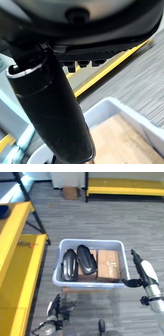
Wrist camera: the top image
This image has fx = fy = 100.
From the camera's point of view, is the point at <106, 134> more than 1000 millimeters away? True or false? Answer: False
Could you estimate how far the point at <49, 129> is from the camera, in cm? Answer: 7.0 centimeters.
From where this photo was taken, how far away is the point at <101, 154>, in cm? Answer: I'd estimate 40.6 centimeters.
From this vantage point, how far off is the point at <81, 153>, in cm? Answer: The camera is 8.7 centimeters from the point at <81, 153>.
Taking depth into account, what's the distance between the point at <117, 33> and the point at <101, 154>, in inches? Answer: About 18.6 inches, straight-line.
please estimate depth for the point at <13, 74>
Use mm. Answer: The point at <13, 74> sits about 56 millimeters away.
